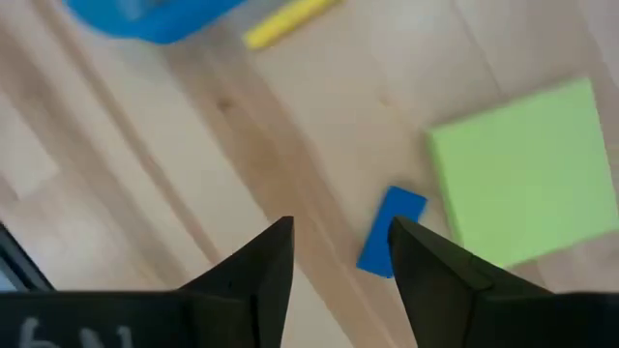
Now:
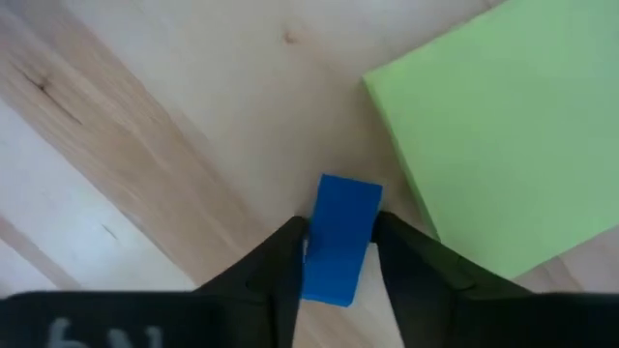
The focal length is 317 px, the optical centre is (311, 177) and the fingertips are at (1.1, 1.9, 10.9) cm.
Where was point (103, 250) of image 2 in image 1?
[231, 213]
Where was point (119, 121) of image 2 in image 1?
[267, 136]
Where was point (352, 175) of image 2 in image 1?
[407, 189]
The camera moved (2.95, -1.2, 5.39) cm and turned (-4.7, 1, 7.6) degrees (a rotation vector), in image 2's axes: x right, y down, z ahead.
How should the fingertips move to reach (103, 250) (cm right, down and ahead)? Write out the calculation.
In image 1: (231, 213)
Lens distortion: small
Without the rotation = (231, 213) rotated by (4.7, -1, -7.6) degrees = (229, 198)
Parallax in x = 229 - 103 = 126 px
Pixels from centre = 229 - 311 = -82 px
Depth = (focal length × move right - pixels from centre × move ahead) / parallax = (317 × 2.95 - (-82) × 5.39) / 126 = (935.15 - (-441.98)) / 126 = 1377.13 / 126 = 10.9 cm
Right of the camera = (x - centre x) × depth / focal length = (103 - 311) × 10.9 / 317 = -7.2 cm
Down from the camera = (y - centre y) × depth / focal length = (250 - 177) × 10.9 / 317 = 2.5 cm
From the fingertips = (right, down, depth) - fingertips = (-7.2, 2.5, 10.9) - (1.1, 1.9, 10.9) = (-8.3, 0.6, 0.0) cm
Would the fingertips close on that exact spot? no
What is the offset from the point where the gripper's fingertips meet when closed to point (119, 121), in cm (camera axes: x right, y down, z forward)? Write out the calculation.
In image 1: (267, 136)
Lens distortion: small
Without the rotation = (267, 136) rotated by (4.7, -1, -7.6) degrees = (254, 116)
Parallax in x = 254 - 119 = 135 px
Pixels from centre = 254 - 311 = -57 px
Depth = (focal length × move right - pixels from centre × move ahead) / parallax = (317 × 2.95 - (-57) × 5.39) / 135 = (935.15 - (-307.23)) / 135 = 1242.38 / 135 = 9.2 cm
Right of the camera = (x - centre x) × depth / focal length = (119 - 311) × 9.2 / 317 = -5.6 cm
Down from the camera = (y - centre y) × depth / focal length = (121 - 177) × 9.2 / 317 = -1.6 cm
From the fingertips = (right, down, depth) - fingertips = (-5.6, -1.6, 9.2) - (1.1, 1.9, 10.9) = (-6.7, -3.5, -1.7) cm
Would the fingertips close on that exact spot? no
